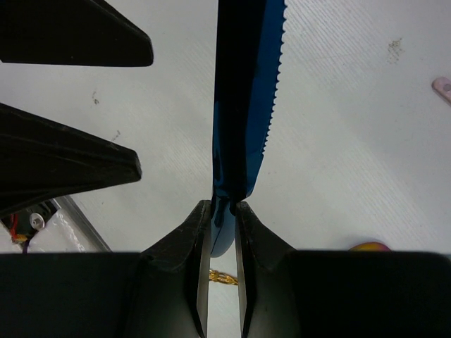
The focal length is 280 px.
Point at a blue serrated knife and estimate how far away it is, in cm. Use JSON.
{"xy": [249, 24], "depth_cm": 7.3}
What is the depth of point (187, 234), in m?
0.095
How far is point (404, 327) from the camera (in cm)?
2.9
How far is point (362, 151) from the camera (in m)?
0.293
